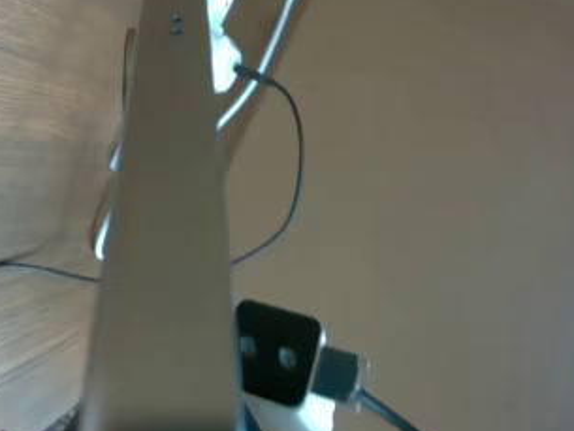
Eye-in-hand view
Looking through the camera, the spot at pixel column 29, row 320 is about 52.1 cm away.
The range from the camera to the spot at pixel column 460, row 416 is 90.3 cm.
The spot at pixel column 356, row 175 lies at a distance from the spot at pixel column 460, row 416 of about 35.6 cm.
The spot at pixel column 503, row 371 appears at a camera distance of 88.8 cm.
From where the picture was taken, the spot at pixel column 366, row 104 is about 88.1 cm away.
Looking through the camera, the spot at pixel column 356, row 175 is about 89.0 cm away.
